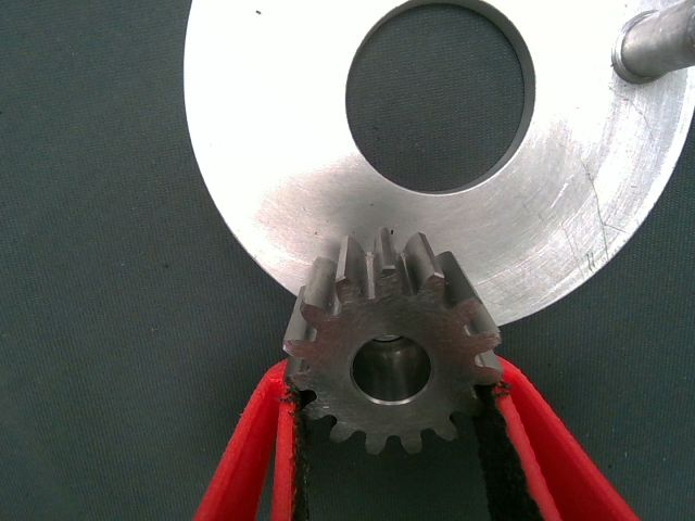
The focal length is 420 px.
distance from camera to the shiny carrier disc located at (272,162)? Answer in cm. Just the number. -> 11.5
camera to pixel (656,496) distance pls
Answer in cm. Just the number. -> 15.1
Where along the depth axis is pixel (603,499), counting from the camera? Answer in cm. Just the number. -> 6.1
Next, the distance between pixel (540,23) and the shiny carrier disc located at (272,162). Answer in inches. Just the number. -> 3.1
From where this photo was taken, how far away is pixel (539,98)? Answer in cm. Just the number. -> 11.2
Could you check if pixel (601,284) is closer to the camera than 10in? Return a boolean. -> True
